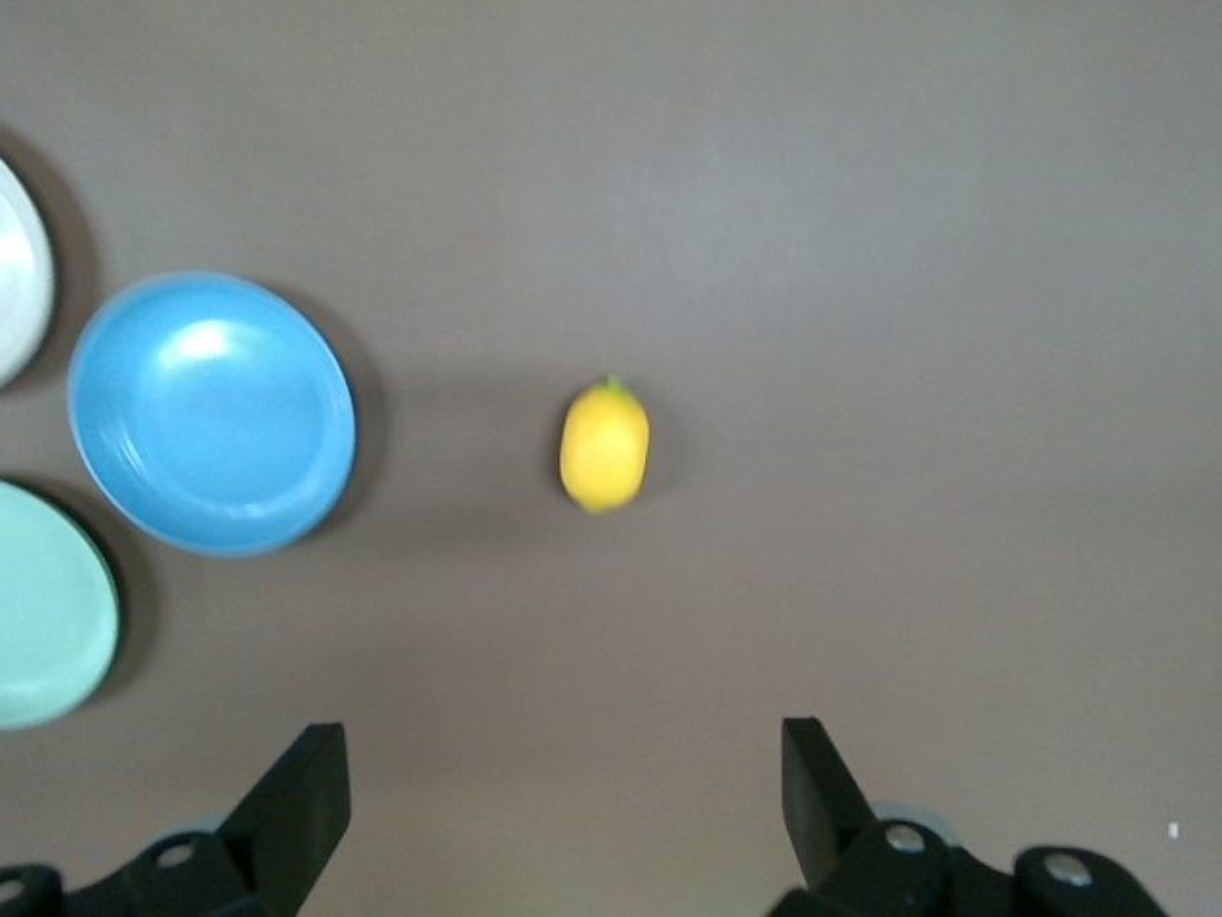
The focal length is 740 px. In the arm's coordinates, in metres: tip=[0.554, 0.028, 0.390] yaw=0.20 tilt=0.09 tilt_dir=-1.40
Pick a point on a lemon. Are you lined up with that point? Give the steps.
Lemon: pixel (604, 444)
Spot straight below the gripper: (595, 447)
Offset right in the image: about 0.006 m
Offset up in the image: about 0.003 m
Image right, in the arm's axes = (cos(yaw), sin(yaw)) = (cos(0.20), sin(0.20)) = (0.980, 0.199)
Image up, in the arm's axes = (-sin(yaw), cos(yaw)) = (-0.199, 0.980)
Move = offset right * image right + offset up * image up = 0.006 * (0.980, 0.199) + 0.003 * (-0.199, 0.980) = (0.005, 0.004) m
Goal = tip + move = (0.554, 0.028) + (0.005, 0.004) = (0.559, 0.032) m
Distance to move = sqrt(0.005^2 + 0.004^2) = 0.006 m
Lined up (within 0.02 m)? 0.006 < 0.02, so yes
